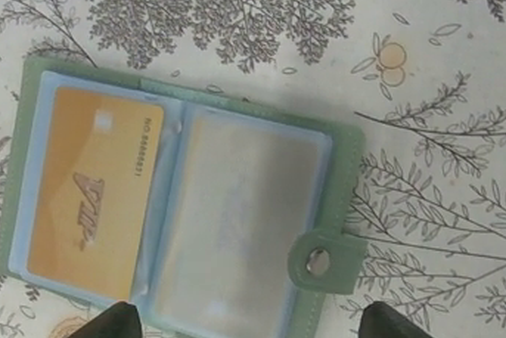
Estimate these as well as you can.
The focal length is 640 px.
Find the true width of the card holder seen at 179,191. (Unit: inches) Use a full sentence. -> The width across the card holder seen at 179,191 works out to 4.0 inches.
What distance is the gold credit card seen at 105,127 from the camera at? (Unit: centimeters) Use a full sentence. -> From the lens, the gold credit card seen at 105,127 is about 27.3 centimeters away.
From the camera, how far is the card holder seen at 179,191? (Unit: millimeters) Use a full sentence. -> The card holder seen at 179,191 has a depth from the camera of 265 millimeters.
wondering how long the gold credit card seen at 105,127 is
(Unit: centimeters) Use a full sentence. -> Judging from the image, the gold credit card seen at 105,127 is about 8.4 centimeters long.
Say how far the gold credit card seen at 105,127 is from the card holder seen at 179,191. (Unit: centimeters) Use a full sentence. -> A string stretched from the gold credit card seen at 105,127 to the card holder seen at 179,191 would measure 4.3 centimeters.
